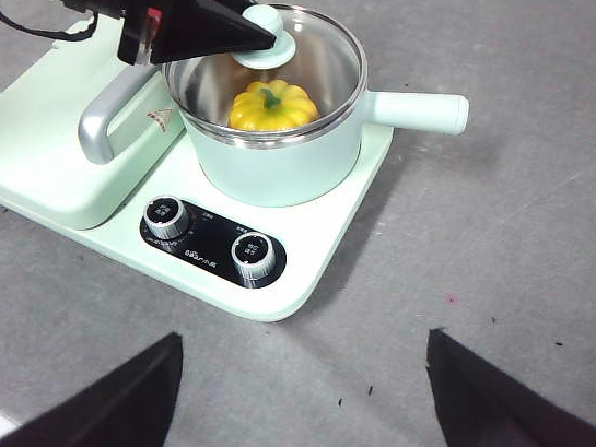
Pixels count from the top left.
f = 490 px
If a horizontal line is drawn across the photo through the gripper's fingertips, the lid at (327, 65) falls above it.
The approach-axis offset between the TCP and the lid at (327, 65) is 34.2 cm.
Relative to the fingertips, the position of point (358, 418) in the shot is lower.
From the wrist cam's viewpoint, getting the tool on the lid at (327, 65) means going up.
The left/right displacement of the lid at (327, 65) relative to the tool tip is 2.1 cm right.
